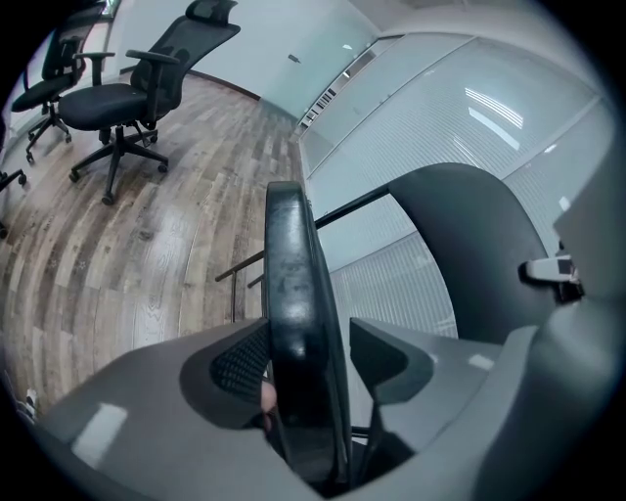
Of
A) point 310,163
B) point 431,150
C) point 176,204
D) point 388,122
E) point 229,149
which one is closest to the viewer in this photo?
point 431,150

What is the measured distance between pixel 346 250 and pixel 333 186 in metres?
0.59

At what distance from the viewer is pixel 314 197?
135.8cm

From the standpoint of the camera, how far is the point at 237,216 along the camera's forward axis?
2.834 ft

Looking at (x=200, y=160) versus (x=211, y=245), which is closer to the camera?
(x=211, y=245)

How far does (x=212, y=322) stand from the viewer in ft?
1.82

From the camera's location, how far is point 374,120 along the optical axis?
0.89 metres

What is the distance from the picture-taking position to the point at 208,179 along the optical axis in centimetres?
82.6

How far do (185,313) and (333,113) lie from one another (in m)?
2.28

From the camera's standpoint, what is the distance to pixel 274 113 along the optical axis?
2067 mm

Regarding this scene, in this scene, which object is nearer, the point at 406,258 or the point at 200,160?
the point at 406,258

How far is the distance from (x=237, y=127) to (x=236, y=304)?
1.76m

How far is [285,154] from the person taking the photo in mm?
1584

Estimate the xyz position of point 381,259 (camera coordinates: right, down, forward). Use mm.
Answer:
(367, 58, 706)

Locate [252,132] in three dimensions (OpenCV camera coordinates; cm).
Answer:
(-65.6, -133.7, 138.2)

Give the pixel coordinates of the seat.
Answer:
(288, 294)

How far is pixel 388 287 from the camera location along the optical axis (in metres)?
0.65

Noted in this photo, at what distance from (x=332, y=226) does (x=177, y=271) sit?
3.218ft
